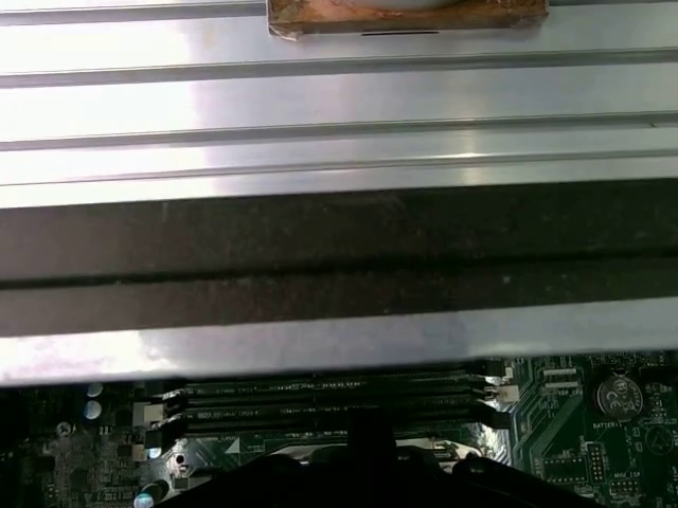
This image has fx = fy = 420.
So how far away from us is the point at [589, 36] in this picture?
24.4 centimeters.
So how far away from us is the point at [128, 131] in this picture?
23.1 centimeters.
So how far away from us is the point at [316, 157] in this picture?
23.2 centimeters.
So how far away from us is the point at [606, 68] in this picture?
24.2 centimeters.
